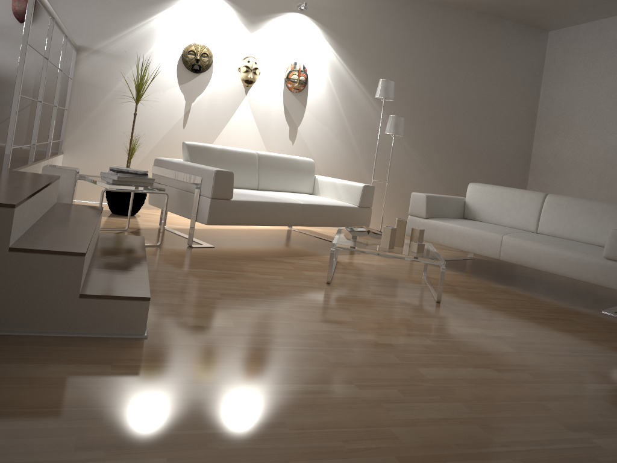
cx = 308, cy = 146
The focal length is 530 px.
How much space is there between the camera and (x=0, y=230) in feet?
6.01

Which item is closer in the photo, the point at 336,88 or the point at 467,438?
the point at 467,438

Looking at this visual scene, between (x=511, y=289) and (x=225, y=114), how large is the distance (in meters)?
3.22

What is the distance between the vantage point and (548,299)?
12.2 ft

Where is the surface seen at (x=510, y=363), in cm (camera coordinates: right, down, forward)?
(87, 94, 229)

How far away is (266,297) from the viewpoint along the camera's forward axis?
2763mm

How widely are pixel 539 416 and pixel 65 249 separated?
177 centimetres

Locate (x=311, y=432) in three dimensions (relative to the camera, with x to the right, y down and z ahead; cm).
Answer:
(1, 80, 148)

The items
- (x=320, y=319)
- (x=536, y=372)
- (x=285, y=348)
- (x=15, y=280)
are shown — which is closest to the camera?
(x=15, y=280)

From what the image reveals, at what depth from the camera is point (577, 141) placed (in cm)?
616

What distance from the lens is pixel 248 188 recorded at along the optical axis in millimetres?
4624

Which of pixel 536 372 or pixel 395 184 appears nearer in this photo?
pixel 536 372

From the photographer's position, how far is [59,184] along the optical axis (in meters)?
3.15

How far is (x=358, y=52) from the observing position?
6019 millimetres

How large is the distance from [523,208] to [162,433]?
12.8 feet

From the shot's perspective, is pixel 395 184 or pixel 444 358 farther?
pixel 395 184

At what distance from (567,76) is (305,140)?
3348mm

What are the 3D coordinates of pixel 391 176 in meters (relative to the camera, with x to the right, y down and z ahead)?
(0.97, 0.34, 6.20)

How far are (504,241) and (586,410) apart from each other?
2.16 meters

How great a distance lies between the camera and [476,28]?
6505 millimetres

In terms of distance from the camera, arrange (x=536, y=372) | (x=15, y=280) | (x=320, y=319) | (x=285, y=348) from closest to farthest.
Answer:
(x=15, y=280) < (x=285, y=348) < (x=536, y=372) < (x=320, y=319)

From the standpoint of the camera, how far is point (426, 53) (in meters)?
6.30

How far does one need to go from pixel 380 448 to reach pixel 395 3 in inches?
212
